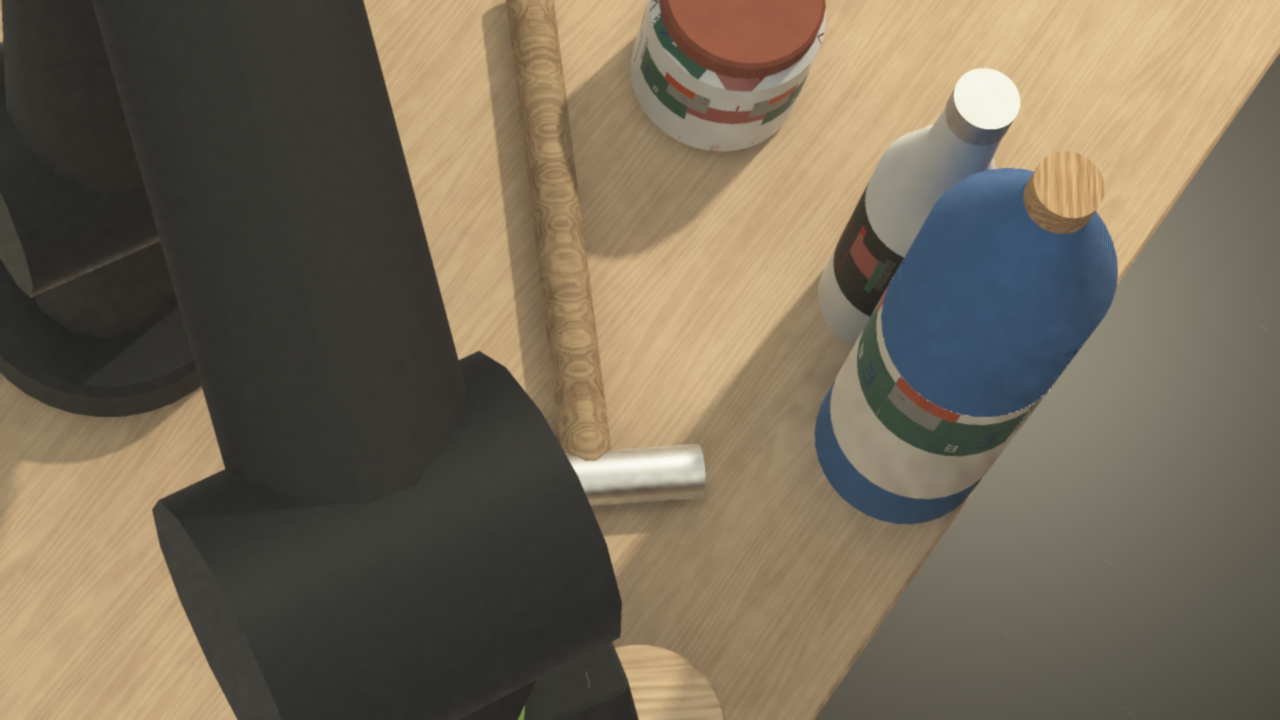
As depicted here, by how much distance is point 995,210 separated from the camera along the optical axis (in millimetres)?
1253

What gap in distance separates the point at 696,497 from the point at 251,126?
60.8cm

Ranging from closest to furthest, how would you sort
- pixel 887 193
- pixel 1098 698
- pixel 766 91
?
pixel 887 193, pixel 766 91, pixel 1098 698

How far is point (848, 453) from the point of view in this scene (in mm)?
1453

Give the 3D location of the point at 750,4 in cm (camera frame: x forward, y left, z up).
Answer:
(147.8, -5.5, 17.6)

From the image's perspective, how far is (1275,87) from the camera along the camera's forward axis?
7.694 ft

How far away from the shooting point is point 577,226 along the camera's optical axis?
1.501 metres

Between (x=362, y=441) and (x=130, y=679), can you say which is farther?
(x=130, y=679)

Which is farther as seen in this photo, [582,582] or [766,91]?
[766,91]

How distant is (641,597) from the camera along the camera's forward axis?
4.785ft

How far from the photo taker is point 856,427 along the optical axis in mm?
1428

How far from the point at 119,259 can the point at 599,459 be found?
25.8 centimetres

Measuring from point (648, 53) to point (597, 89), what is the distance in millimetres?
56

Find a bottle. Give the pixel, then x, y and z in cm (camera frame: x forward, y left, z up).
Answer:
[968,338], at (127.9, -14.1, 0.9)

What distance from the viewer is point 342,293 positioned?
908 mm

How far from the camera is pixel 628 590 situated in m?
1.459

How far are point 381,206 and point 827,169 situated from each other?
0.669 m

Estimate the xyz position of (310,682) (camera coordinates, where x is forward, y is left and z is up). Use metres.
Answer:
(0.906, 0.100, -0.098)
